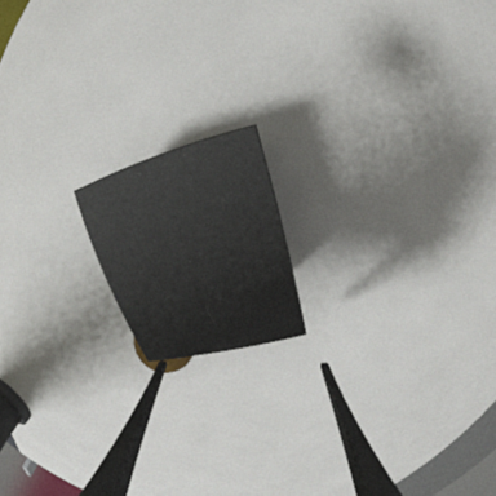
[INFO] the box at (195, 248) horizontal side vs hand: left
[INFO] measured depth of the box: 9.8 cm
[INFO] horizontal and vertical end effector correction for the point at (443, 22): right: 14.7 cm and up: 23.0 cm
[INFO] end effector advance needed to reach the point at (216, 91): 4.8 cm
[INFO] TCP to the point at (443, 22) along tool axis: 4.3 cm
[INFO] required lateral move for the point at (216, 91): left
